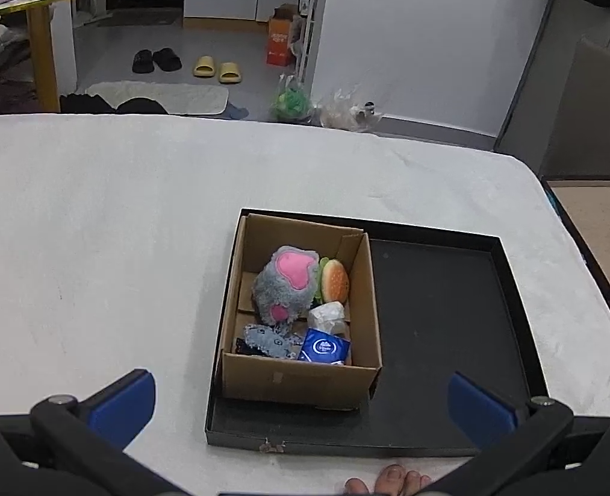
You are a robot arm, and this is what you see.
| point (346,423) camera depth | 0.470 m |
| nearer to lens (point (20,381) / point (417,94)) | point (20,381) |
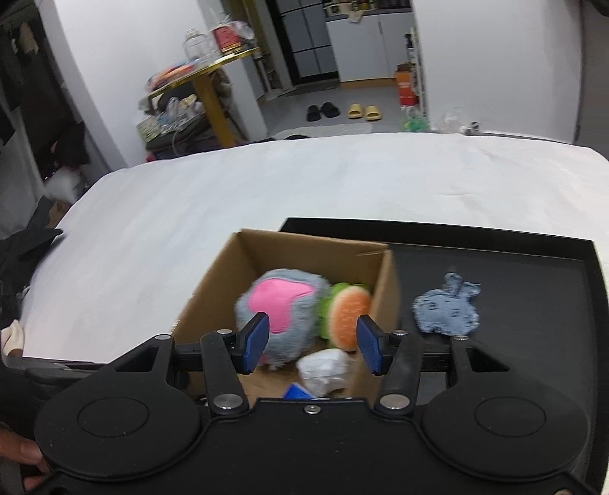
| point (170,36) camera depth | 1.260 m |
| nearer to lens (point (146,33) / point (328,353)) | point (328,353) |
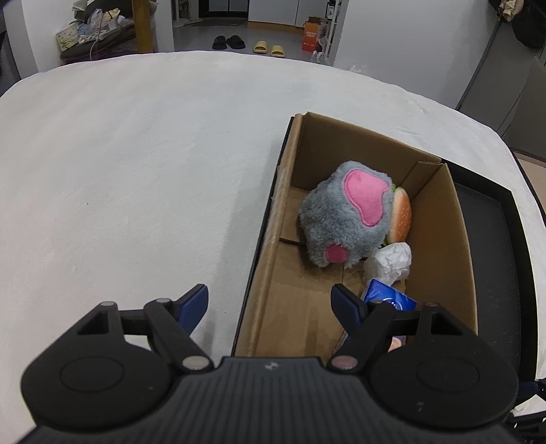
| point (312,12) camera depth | 1.812 m |
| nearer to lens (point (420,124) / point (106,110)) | point (106,110) |
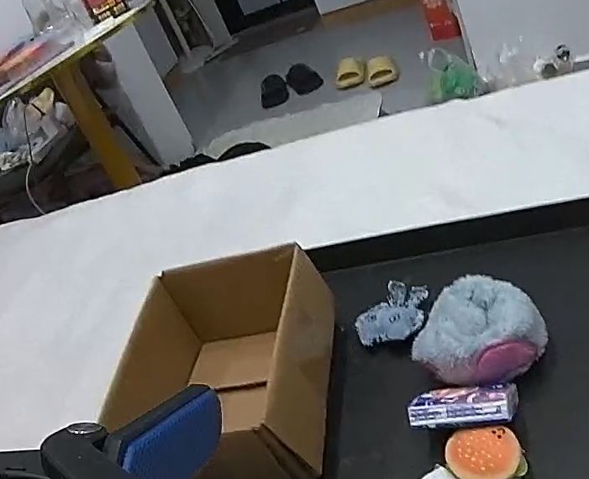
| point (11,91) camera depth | 1.261 m |
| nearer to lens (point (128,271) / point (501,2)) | point (128,271) |
